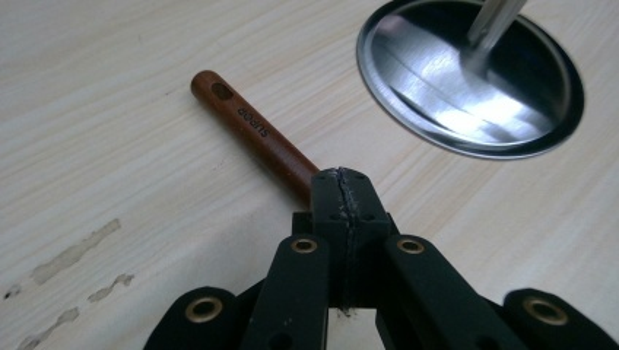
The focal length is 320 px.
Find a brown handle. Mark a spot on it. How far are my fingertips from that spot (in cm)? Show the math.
Where the fingertips would meet: at (336, 196), depth ≈ 11.4 cm
Brown handle: at (251, 134), depth ≈ 15.7 cm
Ahead = object depth − fingertip depth = 15.7 − 11.4 = 4.3 cm
Right of the fingertips ≈ -3.8 cm
Down from the fingertips ≈ -2.8 cm
Distance = √(ahead² + right² + down²) = √(4.3² + (-3.8)² + (-2.8)²) = 6.4 cm
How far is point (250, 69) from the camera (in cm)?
19.7
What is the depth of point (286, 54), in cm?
20.4
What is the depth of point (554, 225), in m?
0.161
